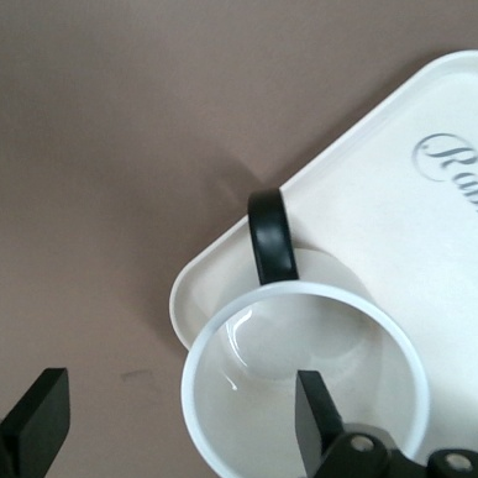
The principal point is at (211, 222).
Position of the cup w.r.t. the fingertips, camera axes x right, y down, z forward, in mm. -> 65, -10, 100
Give the coordinates of the handle relative to where the fingertips meet when the gripper is closed, in mm, camera axes x right, y down, z forward. -> 35, -54, 30
